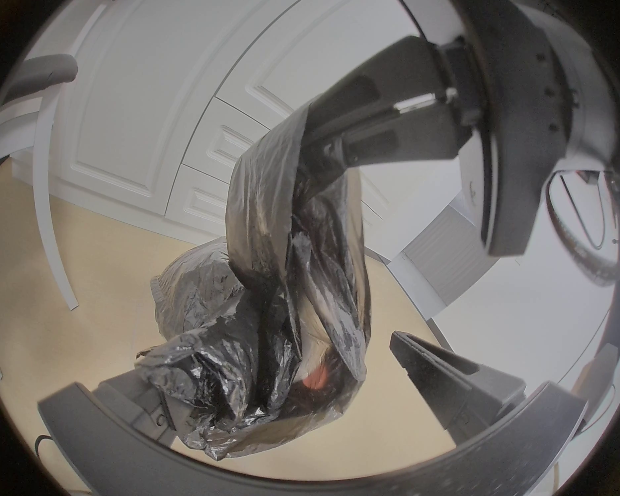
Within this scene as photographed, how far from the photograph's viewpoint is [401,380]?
2.286 ft

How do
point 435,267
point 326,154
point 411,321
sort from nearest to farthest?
point 326,154
point 411,321
point 435,267

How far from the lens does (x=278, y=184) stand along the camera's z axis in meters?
0.062

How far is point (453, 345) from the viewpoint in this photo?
1370 millimetres

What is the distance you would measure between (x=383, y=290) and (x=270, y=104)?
1.591m

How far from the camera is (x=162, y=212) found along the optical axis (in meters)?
0.411

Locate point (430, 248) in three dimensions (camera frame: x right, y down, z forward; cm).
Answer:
(380.5, 2.2, 475.5)

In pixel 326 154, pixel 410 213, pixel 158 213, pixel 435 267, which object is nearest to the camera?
pixel 326 154

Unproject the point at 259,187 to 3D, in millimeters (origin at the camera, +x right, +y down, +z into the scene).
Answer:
(-21, -25, 68)

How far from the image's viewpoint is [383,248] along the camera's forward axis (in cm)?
202.7

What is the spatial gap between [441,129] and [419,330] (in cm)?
185.8

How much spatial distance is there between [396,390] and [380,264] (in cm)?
168.3

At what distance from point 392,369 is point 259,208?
1033 mm

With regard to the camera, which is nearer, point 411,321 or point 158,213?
point 158,213

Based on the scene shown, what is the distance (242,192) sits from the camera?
77mm

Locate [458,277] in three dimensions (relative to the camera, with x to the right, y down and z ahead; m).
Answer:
(4.324, 0.849, 3.984)

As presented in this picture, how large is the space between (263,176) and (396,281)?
2.342m

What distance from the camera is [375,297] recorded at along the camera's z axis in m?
1.259

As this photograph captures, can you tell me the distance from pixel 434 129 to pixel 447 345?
2306 millimetres

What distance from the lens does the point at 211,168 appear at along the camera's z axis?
15.43 inches

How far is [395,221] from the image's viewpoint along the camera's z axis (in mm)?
1710

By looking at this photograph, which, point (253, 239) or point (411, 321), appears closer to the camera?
point (253, 239)

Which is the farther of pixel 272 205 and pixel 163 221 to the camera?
pixel 163 221
